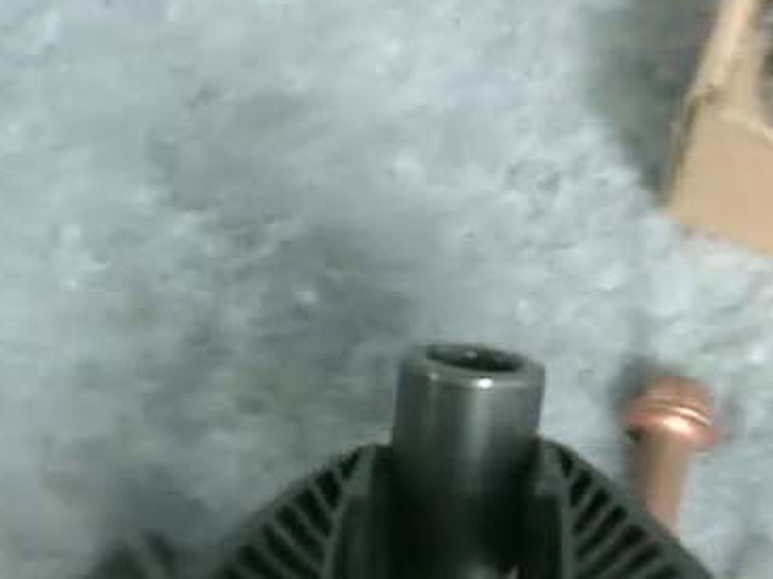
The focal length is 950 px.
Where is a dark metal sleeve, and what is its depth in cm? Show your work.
Location: (469, 402)
Edges: (393, 490), (521, 506)
Span in pixels = √((521 - 393)² + (506 - 490)²) = 129 px
True span ≈ 1.6 cm
Depth = focal length × true span / span in pixels = 950 × 1.6 / 129 = 11.8 cm
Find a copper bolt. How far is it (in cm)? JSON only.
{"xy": [672, 423], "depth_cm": 19.8}
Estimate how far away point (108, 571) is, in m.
0.185
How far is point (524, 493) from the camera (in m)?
0.123
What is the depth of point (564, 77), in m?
0.245
